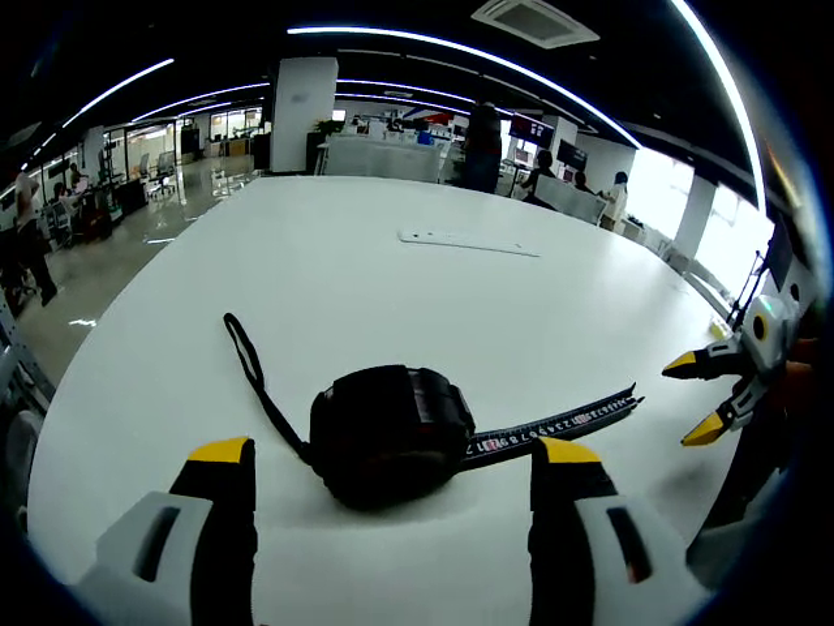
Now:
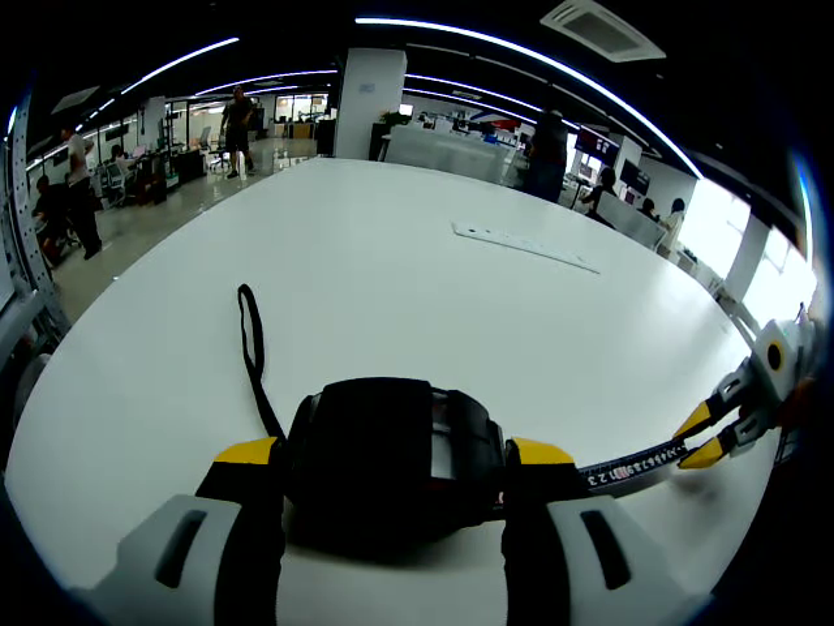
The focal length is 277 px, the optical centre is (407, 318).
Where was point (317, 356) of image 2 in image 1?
[307, 365]
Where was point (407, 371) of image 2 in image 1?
[387, 360]
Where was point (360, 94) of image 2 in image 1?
[293, 105]
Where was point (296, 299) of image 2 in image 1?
[276, 319]
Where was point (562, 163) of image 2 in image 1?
[497, 152]
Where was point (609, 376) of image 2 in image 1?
[556, 344]
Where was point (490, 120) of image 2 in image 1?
[423, 116]
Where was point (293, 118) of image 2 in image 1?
[228, 135]
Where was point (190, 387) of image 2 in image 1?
[202, 412]
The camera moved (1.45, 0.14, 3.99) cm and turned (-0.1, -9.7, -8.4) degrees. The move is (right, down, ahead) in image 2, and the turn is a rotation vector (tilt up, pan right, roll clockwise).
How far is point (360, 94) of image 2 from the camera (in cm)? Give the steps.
In image 1: (293, 105)
Lens distortion: too large to triangulate
Depth ~ 375.2 cm
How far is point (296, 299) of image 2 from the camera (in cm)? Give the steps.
In image 1: (276, 319)
Lens distortion: too large to triangulate
Depth ~ 23.2 cm
